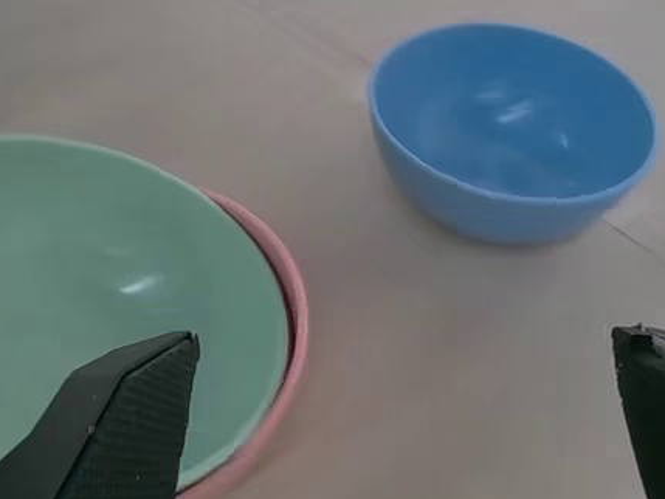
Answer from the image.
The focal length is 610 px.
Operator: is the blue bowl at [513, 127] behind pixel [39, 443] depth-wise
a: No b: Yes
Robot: b
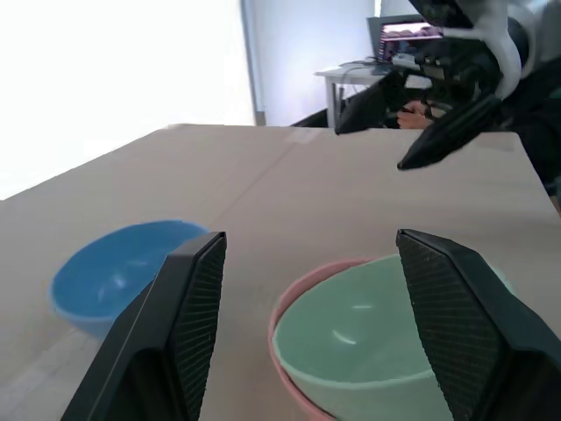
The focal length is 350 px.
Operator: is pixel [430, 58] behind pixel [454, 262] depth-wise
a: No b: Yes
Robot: b
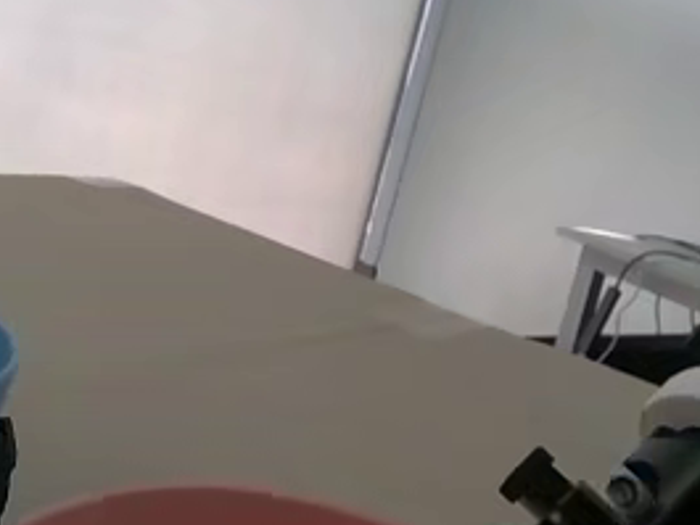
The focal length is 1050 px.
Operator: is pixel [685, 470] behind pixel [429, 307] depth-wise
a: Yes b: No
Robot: b
